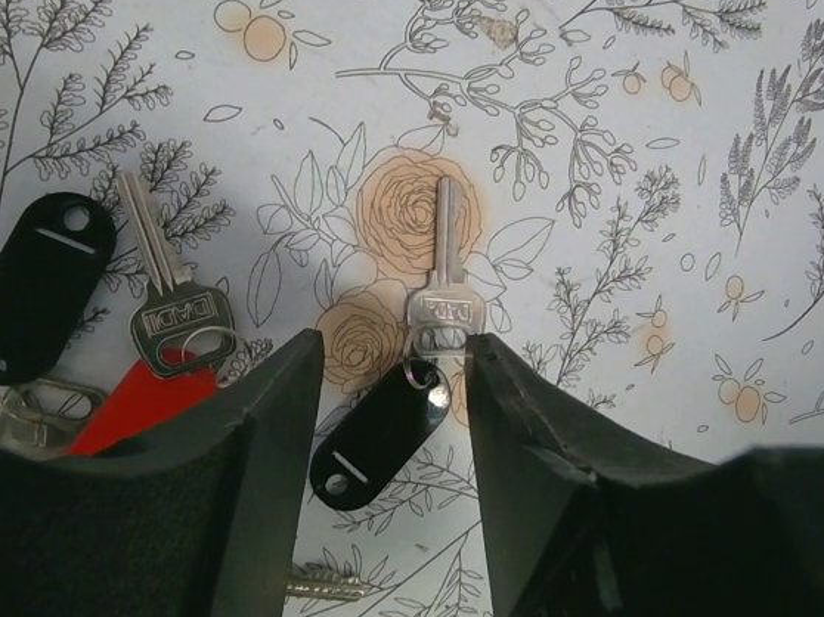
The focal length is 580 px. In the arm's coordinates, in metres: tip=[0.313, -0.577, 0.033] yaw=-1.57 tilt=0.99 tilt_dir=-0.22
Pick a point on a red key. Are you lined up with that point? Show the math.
Red key: pixel (146, 399)
Spot straight below the gripper: (373, 342)
Offset right in the image: about -0.059 m
Offset up in the image: about -0.014 m
Image right, in the arm's axes = (cos(yaw), sin(yaw)) = (cos(-1.57), sin(-1.57)) = (0.001, -1.000)
Image up, in the arm's axes = (-sin(yaw), cos(yaw)) = (1.000, 0.001)
Move = offset right * image right + offset up * image up = -0.059 * (0.001, -1.000) + (-0.014) * (1.000, 0.001) = (-0.014, 0.059) m
Goal = tip + move = (0.313, -0.577) + (-0.014, 0.059) = (0.299, -0.518) m
Distance to move = sqrt((-0.014)^2 + 0.059^2) = 0.061 m
Lined up (within 0.02 m)? 0.061 >= 0.02, so no
